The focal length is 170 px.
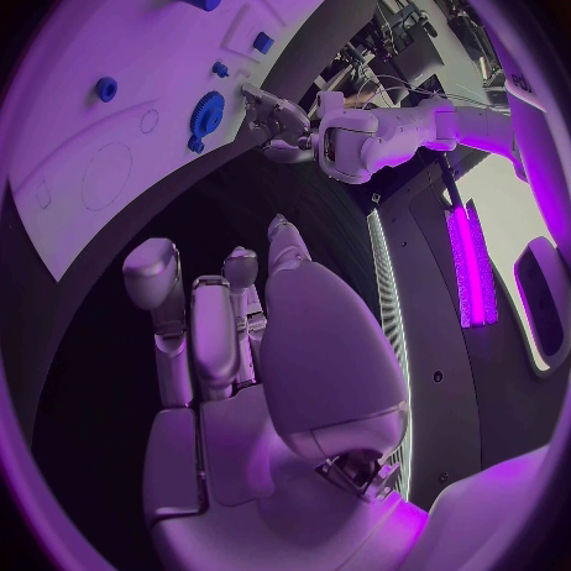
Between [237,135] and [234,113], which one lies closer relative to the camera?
[234,113]

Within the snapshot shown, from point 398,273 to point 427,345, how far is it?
698 mm

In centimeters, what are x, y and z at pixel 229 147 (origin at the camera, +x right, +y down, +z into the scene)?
(-14.7, -28.9, 36.5)

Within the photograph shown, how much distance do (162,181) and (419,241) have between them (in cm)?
206.1

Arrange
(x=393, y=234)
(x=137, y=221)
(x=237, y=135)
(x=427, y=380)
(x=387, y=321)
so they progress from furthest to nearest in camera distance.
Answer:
(x=393, y=234)
(x=387, y=321)
(x=427, y=380)
(x=237, y=135)
(x=137, y=221)

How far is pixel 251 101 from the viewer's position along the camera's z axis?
0.223 metres

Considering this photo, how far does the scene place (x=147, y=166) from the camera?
5.75 inches

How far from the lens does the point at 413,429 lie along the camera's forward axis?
2.655ft

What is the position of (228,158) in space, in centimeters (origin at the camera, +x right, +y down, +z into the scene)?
(-16.4, -29.1, 40.9)

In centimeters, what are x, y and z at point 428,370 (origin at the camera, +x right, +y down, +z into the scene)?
(107.1, 51.1, 91.9)

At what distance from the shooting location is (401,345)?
1.183 m

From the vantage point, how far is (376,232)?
2.011 metres

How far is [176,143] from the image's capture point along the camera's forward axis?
17.0cm

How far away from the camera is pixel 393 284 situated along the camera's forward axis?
1.510 meters

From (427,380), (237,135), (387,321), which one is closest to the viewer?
(237,135)

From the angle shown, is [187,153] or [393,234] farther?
[393,234]

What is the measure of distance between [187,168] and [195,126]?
0.117 meters

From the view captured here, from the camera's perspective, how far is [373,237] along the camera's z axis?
2.042 metres

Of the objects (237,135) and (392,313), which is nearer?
(237,135)

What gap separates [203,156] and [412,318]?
64.64 inches

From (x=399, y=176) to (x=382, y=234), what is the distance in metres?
0.874

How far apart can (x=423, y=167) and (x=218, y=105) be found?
2913 mm

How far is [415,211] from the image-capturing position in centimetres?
160.8
